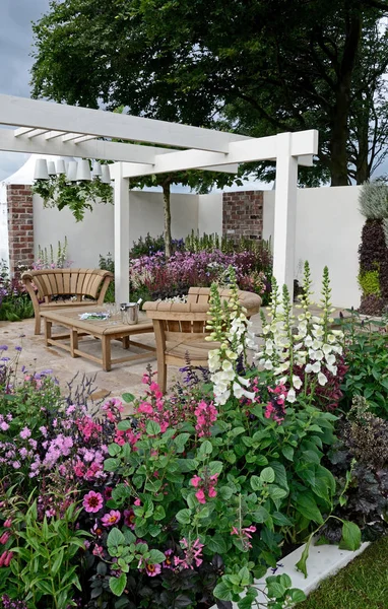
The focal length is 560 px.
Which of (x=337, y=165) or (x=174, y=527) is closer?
(x=174, y=527)

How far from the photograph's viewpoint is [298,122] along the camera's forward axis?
14.2 m

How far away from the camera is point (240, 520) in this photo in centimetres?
169

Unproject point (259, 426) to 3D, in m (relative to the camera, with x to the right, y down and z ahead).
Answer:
(0.26, 0.48, 2.23)

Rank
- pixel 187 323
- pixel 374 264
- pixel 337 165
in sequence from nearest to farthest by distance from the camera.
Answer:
1. pixel 187 323
2. pixel 374 264
3. pixel 337 165

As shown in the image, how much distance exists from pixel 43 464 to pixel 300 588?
102 cm

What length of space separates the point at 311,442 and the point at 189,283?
642 centimetres

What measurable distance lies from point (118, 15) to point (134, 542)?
11.1 metres

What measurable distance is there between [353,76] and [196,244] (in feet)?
22.9

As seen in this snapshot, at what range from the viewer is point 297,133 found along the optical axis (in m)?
5.09

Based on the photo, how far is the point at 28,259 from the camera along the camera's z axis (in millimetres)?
9125

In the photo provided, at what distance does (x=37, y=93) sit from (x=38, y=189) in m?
6.21

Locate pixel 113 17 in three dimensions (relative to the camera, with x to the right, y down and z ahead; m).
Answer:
(-1.69, -6.00, 11.80)

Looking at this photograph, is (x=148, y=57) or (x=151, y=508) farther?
(x=148, y=57)

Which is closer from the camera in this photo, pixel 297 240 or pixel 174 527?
pixel 174 527

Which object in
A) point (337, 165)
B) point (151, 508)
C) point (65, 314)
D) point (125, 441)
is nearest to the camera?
point (151, 508)

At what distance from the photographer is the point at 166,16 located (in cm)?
992

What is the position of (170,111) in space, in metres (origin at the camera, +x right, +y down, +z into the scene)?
(-0.56, -4.57, 13.31)

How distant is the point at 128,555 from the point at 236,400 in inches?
33.2

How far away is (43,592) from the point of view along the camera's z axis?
1615 millimetres

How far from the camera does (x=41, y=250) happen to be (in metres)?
9.27

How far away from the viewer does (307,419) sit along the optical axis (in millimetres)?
2275

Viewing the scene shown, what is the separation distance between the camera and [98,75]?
1257cm
